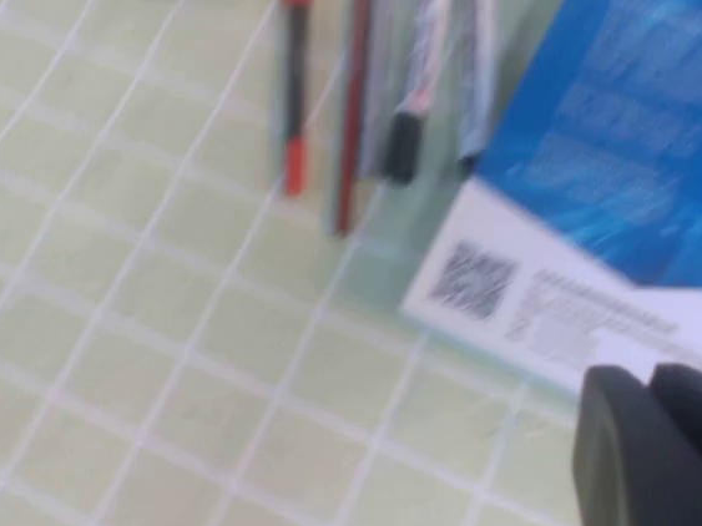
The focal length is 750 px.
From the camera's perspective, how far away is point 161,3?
40.0 cm

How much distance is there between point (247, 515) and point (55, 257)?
15.3 centimetres

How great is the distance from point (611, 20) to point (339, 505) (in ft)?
0.799

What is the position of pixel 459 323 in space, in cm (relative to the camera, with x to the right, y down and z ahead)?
(4.4, 2.5, 30.8)

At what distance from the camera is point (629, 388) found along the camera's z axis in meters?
0.101

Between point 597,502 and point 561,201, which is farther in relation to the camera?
point 561,201

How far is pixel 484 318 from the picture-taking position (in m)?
0.307

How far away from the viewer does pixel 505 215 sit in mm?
322

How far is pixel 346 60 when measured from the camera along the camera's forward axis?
0.380 meters

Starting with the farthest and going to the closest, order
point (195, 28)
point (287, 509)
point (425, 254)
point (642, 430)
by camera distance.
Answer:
point (195, 28) → point (425, 254) → point (287, 509) → point (642, 430)

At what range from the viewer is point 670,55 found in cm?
33.4

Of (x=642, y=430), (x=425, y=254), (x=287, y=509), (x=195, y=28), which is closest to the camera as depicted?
(x=642, y=430)

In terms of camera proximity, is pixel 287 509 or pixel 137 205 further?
pixel 137 205

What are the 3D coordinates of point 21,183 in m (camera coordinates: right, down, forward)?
(-0.163, -0.039, 0.376)

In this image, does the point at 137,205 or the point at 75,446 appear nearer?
the point at 75,446

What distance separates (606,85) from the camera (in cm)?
33.4

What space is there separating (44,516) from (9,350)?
0.078m

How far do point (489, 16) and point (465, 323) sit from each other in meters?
0.165

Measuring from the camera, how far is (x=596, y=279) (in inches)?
12.06

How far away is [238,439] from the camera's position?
1.056ft

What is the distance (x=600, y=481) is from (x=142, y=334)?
27.2cm

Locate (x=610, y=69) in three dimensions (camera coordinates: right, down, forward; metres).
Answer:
(0.114, -0.085, 0.336)

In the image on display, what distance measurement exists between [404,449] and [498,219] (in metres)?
0.105
